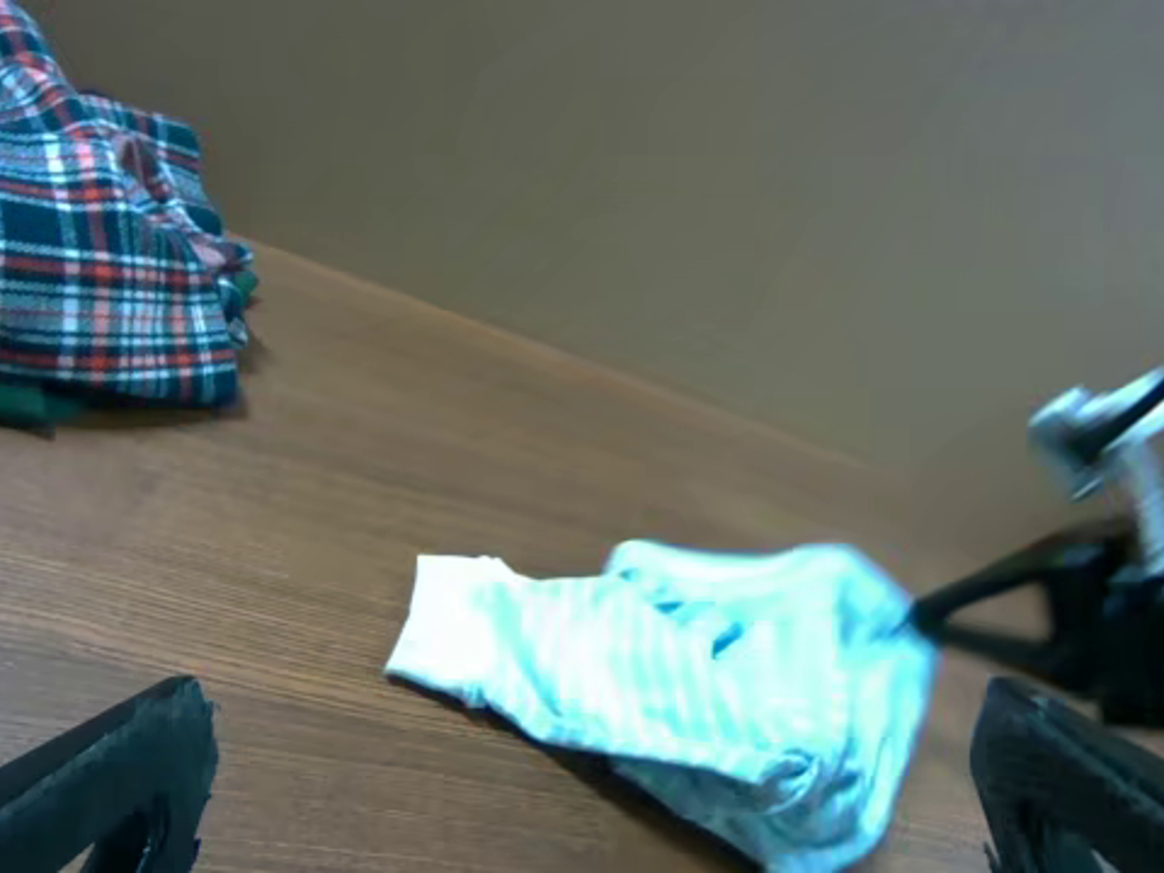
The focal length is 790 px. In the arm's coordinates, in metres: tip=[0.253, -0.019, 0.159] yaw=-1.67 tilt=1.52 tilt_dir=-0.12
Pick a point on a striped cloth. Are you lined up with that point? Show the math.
Striped cloth: at (30, 258)
Spot straight below the gripper: below the image
Gap right in the image ≈ -0.202 m
Gap up in the image ≈ 0.238 m
Image right, in the arm's axes = (cos(yaw), sin(yaw)) = (cos(-1.67), sin(-1.67)) = (-0.099, -0.995)
Image up, in the arm's axes = (-sin(yaw), cos(yaw)) = (0.995, -0.099)
Move = gap right · image right + gap up · image up = -0.202 · (-0.099, -0.995) + 0.238 · (0.995, -0.099) = (0.257, 0.177) m
Goal = tip + move = (0.253, -0.019) + (0.257, 0.177) = (0.510, 0.158) m
Length of the move = √(0.257² + 0.177²) = 0.312 m
Lined up (within 0.02 m)? 0.312 ≥ 0.02, so no
